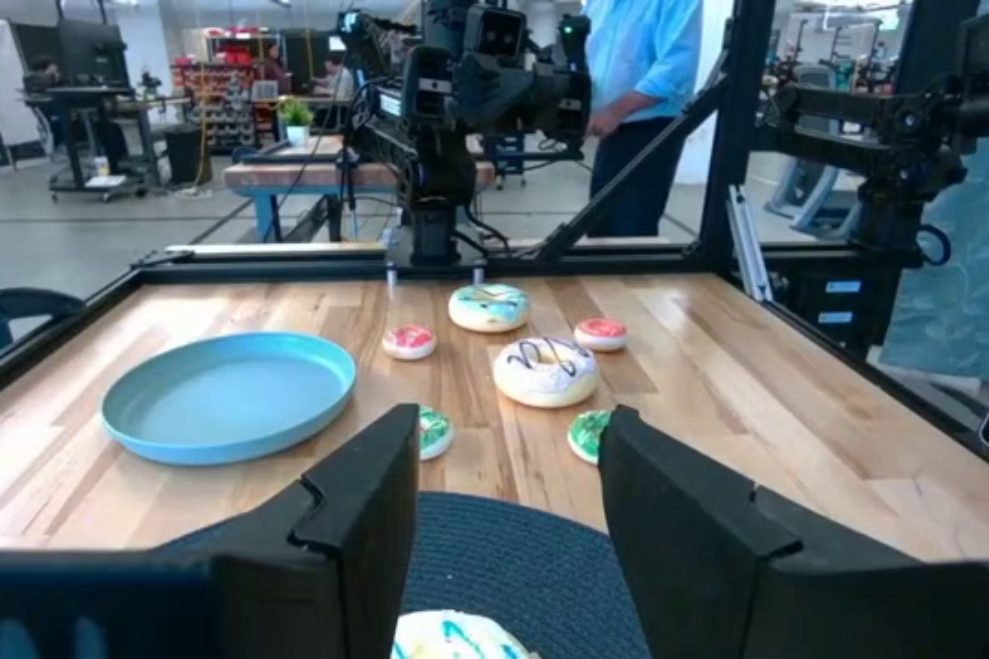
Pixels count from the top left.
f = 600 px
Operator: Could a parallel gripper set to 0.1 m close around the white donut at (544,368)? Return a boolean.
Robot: True
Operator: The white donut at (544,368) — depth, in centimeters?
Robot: 46.3
